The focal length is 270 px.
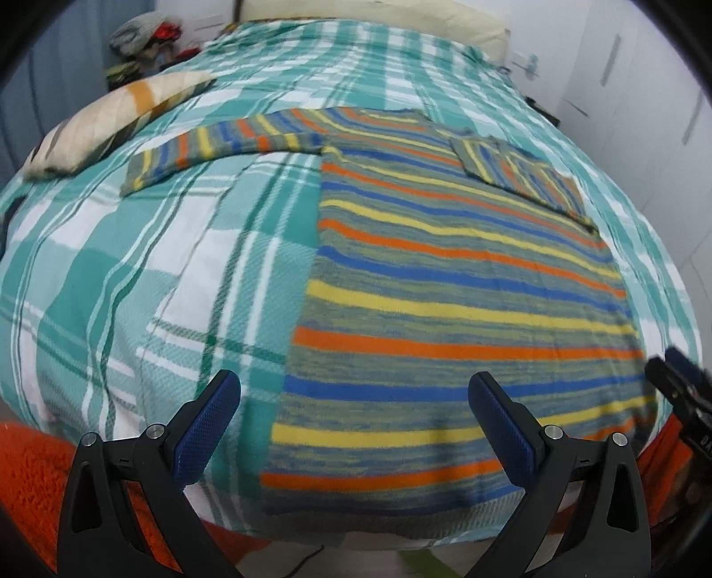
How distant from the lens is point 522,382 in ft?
0.498

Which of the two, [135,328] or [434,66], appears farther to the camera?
[434,66]

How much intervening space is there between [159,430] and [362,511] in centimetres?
11.8

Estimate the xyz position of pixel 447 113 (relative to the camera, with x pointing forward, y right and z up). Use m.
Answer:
(0.434, 0.187, 0.357)

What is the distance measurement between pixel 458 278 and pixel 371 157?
0.169 m

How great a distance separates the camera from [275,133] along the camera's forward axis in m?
0.273

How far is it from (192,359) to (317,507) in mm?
108

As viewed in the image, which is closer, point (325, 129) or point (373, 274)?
point (373, 274)

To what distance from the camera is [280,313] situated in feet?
0.500

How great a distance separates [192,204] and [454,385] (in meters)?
0.235

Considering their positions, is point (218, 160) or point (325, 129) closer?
point (218, 160)

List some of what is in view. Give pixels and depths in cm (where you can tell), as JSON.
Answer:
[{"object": "striped sweater", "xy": [450, 285], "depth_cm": 18.2}, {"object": "orange blanket", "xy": [31, 480]}, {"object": "striped pillow", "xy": [116, 120]}]

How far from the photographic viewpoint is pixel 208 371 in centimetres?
13.1

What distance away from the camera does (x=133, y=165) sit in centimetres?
22.9

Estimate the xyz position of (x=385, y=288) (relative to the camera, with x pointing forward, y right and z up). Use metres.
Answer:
(0.172, 0.021, 0.003)

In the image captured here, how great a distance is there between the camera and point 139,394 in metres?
0.118

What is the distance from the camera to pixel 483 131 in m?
0.409

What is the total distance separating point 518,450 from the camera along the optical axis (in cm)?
6.2
